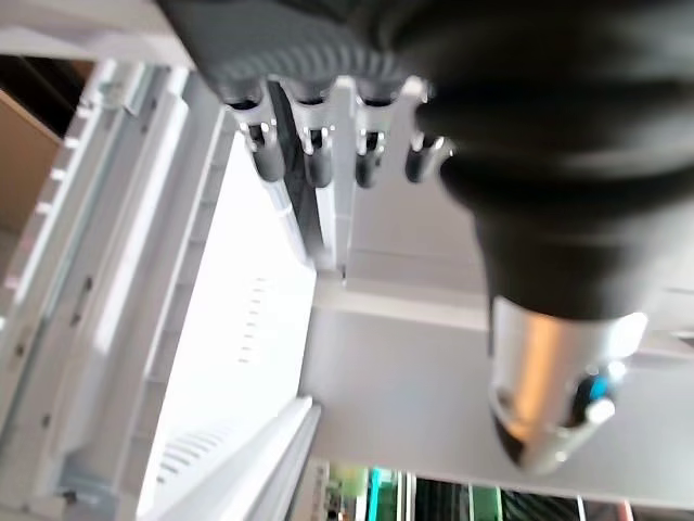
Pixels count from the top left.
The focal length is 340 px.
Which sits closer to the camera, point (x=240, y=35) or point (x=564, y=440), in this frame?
Point (x=240, y=35)

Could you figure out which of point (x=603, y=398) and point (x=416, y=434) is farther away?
Point (x=416, y=434)

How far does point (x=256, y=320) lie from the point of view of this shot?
39.7 centimeters

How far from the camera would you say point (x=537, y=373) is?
7.9 centimeters

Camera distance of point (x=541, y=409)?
8.6 centimeters

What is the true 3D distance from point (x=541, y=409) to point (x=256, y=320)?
35.1 centimeters

